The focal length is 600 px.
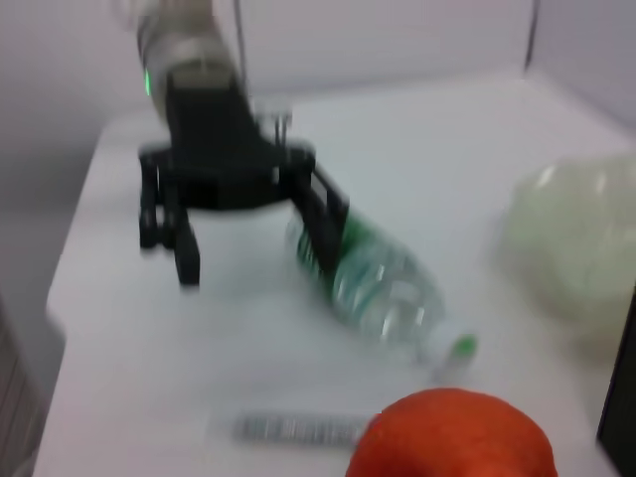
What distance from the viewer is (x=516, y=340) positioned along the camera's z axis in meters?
0.409

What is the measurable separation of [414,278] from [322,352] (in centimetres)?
8.1

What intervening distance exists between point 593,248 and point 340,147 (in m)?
0.314

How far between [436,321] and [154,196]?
17.9 centimetres

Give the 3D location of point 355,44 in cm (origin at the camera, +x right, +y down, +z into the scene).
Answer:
(4.2, -27.0, 83.4)

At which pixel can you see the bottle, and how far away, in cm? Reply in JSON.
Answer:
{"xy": [383, 288], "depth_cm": 38.9}

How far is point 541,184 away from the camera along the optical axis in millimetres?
490

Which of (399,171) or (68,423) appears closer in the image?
(68,423)

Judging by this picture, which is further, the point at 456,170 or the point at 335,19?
the point at 335,19

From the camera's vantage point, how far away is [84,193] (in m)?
0.640

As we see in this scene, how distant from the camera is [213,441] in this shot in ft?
1.147

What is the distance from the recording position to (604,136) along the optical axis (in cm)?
68.8

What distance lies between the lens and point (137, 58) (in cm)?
78.7

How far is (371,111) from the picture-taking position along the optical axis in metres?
0.796

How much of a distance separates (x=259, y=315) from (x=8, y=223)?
1.927 ft

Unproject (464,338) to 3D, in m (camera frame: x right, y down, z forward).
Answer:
(0.082, 0.058, 0.354)

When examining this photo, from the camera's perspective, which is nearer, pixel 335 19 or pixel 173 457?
pixel 173 457

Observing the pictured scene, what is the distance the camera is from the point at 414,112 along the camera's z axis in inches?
30.86
